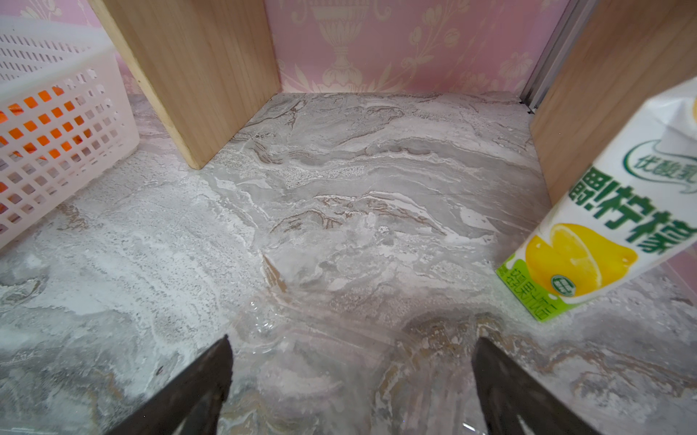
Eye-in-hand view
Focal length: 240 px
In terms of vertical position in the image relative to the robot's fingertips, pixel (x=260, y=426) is further down.
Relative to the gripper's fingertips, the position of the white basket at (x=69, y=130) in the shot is higher.
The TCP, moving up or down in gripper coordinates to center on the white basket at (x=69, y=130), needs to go 2.0 inches up.
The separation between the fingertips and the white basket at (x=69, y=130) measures 12.2 inches.
